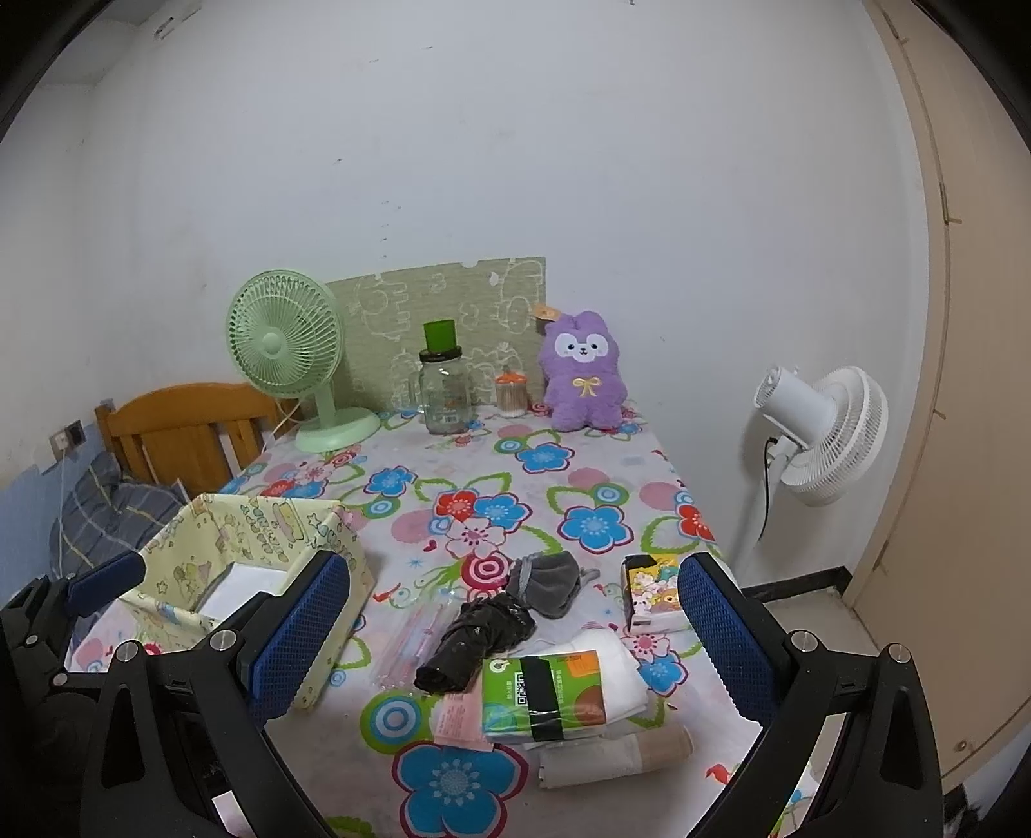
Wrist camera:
**Question:** In this photo, with respect to the pale yellow fabric box at 220,530, does the white floor fan appear left or right?
**Answer:** Right.

**Question:** Would a person carrying the purple plush bunny over to the pale yellow fabric box at 220,530 have to move it toward the right or the left side of the photo?
**Answer:** Left.

**Question:** Is the purple plush bunny broader than 5.3 centimeters? True or false?
**Answer:** True.

**Question:** What is the depth of the purple plush bunny relative to the pale yellow fabric box at 220,530, as seen from the camera: closer or farther?
**Answer:** Farther.

**Question:** Ignoring left and right, is the purple plush bunny up or down from the pale yellow fabric box at 220,530 in the picture?
**Answer:** Up.

**Question:** To get to the pale yellow fabric box at 220,530, which way along the depth axis does the white floor fan move, closer to the camera or farther from it?
**Answer:** Closer.

